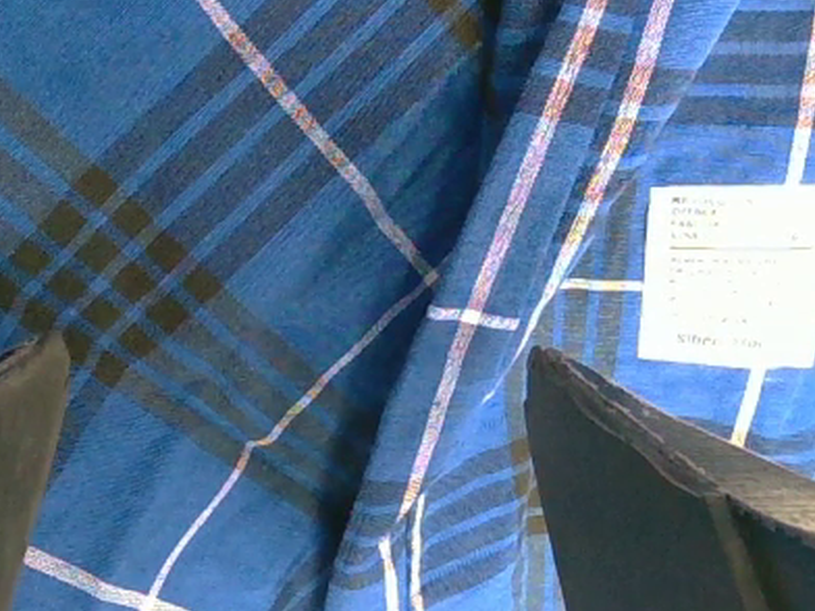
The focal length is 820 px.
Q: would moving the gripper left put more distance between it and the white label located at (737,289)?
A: Yes
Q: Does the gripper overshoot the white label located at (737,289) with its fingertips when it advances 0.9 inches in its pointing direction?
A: No
